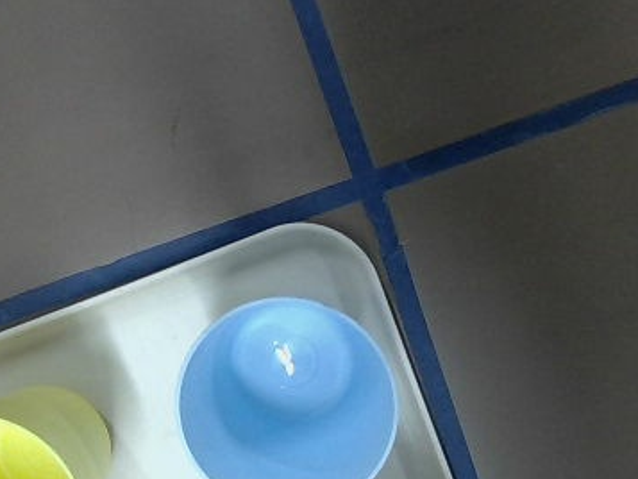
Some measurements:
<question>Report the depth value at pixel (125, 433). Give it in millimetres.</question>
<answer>353 mm</answer>
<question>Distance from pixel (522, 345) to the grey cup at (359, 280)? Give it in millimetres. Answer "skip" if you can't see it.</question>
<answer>skip</answer>
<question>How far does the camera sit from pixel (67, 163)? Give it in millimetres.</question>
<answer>347 mm</answer>
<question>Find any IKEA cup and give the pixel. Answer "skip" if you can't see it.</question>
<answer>(286, 404)</answer>
